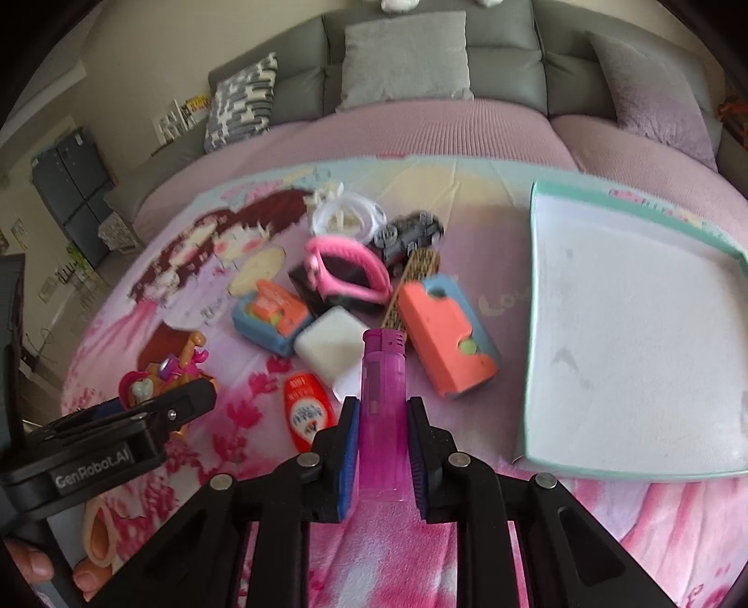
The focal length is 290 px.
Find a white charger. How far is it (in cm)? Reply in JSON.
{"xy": [330, 343], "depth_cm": 16.3}
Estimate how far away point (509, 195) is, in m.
0.248
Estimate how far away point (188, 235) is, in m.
0.358
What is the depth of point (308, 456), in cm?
7.9
